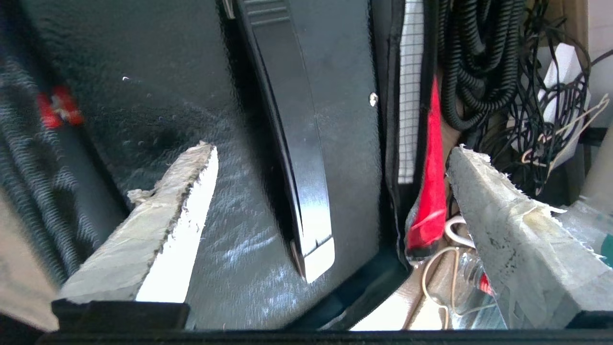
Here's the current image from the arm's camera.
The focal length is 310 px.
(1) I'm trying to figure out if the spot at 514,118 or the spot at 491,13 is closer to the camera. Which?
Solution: the spot at 491,13
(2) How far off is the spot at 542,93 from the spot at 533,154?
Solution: 12.8 cm
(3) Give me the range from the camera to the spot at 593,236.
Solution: 51.6 cm
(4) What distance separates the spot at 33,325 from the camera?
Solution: 22.1 cm
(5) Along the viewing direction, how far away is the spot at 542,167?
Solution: 71.6 cm
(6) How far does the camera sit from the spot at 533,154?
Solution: 66.1 cm
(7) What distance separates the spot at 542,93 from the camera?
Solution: 62.9 cm
